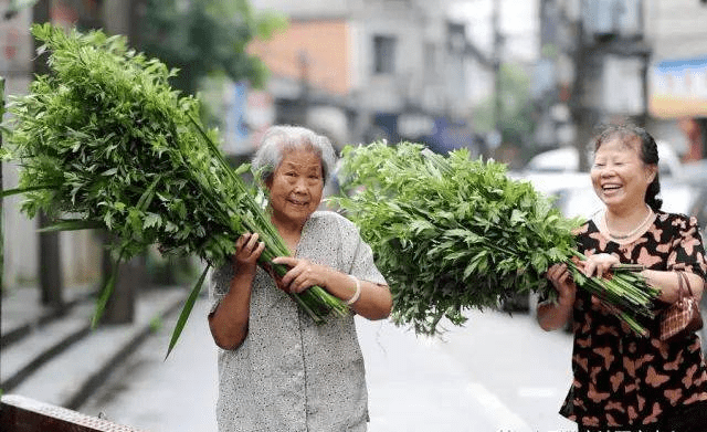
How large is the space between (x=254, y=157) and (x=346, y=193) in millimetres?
612

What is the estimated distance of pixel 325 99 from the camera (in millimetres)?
52031

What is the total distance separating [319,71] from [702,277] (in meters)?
54.3

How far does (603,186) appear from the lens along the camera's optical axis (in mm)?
3518

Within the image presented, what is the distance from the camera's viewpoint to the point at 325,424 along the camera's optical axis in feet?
10.8

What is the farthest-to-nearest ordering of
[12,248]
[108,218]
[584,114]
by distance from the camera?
[584,114] → [12,248] → [108,218]

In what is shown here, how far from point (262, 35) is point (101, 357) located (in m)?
11.4

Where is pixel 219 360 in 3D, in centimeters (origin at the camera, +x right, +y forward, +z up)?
(-37, 339, -40)

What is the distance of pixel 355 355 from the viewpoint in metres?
3.36

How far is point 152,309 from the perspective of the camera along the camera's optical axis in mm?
14930

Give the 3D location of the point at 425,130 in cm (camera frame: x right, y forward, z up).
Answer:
(335, 5678, 394)

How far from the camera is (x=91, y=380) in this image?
31.2 ft

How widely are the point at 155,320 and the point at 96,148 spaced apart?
35.7ft

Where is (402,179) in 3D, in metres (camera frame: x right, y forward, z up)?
(0.15, 3.70, 0.11)

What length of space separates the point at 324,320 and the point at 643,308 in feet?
2.90

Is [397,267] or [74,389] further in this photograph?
[74,389]

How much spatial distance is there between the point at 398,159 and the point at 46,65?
110cm

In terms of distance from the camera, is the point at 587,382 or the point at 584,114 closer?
the point at 587,382

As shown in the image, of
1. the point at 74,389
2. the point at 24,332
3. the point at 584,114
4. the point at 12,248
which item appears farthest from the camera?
the point at 584,114

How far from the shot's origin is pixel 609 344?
3.50m

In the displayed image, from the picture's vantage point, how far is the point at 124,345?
11625 mm

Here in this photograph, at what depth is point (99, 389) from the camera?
380 inches
